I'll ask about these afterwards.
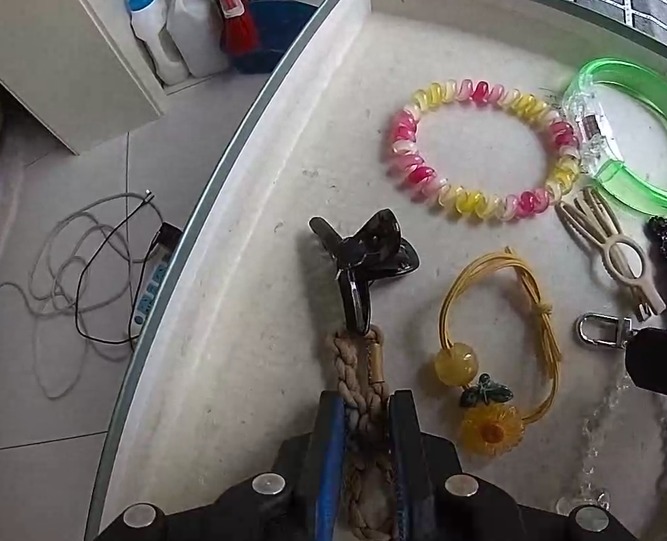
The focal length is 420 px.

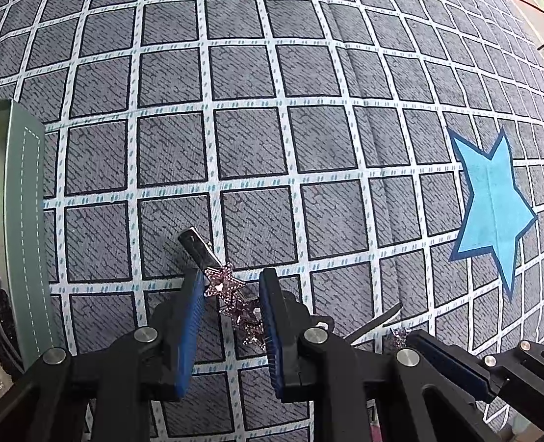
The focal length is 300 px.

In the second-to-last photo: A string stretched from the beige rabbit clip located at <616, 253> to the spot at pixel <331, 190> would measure 10.9cm.
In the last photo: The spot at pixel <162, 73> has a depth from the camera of 14.2cm.
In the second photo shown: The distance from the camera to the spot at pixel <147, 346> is 7.3cm.
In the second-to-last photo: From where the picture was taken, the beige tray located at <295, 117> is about 15.5cm away.
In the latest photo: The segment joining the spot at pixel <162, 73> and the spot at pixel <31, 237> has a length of 10.8cm.
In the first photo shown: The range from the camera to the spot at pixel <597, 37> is 14.3cm.
